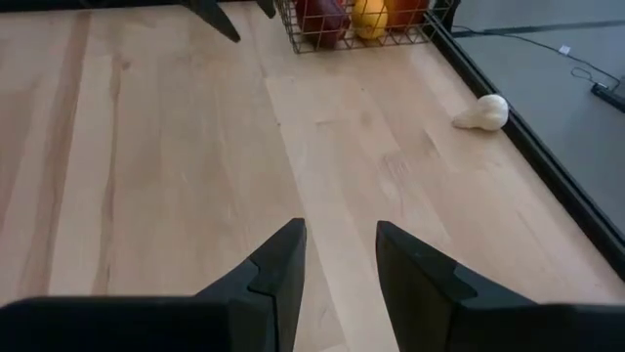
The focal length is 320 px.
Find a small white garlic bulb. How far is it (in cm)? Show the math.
Position in the image: (484, 116)
Endpoints: (480, 98), (480, 127)
Size in pixels = 127 - 98 = 29 px
True size: about 3.8 cm
Depth = focal length * true size / size in pixels = 320 * 3.8 / 29 = 41.9 cm
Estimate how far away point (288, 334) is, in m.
0.073
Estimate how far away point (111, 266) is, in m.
0.284
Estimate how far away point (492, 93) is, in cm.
45.0
